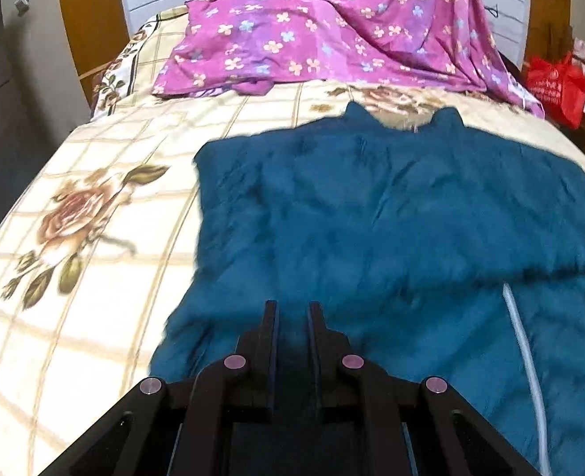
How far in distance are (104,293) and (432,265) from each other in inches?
10.94

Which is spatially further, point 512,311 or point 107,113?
point 107,113

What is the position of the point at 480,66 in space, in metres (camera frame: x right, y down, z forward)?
(0.674, -0.621, 0.655)

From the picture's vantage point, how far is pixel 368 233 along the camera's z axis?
184mm

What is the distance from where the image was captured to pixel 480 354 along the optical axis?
0.135m

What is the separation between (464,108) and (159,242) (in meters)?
0.650

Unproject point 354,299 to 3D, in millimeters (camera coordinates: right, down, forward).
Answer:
(37, 37, 157)

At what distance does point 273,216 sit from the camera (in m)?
0.201

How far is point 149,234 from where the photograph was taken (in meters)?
0.261

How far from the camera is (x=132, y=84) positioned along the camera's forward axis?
64.7cm

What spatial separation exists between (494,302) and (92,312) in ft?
1.114

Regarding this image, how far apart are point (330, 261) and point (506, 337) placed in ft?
0.470

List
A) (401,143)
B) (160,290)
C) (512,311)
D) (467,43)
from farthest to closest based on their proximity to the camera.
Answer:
(467,43) > (401,143) > (160,290) > (512,311)

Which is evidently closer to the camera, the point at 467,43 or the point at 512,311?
the point at 512,311

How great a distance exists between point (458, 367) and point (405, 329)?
0.045 m

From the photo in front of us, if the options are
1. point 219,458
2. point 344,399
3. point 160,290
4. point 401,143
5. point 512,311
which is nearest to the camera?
point 219,458

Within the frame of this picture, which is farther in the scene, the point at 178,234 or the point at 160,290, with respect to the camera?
the point at 178,234

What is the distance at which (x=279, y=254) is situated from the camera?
17.6 centimetres

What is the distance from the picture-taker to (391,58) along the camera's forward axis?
0.724 metres

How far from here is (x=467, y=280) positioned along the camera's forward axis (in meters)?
0.151

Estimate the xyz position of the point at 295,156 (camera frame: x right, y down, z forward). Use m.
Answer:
(0.003, -0.077, 0.248)

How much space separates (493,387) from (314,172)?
8.51 inches

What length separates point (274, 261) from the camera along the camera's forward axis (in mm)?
173
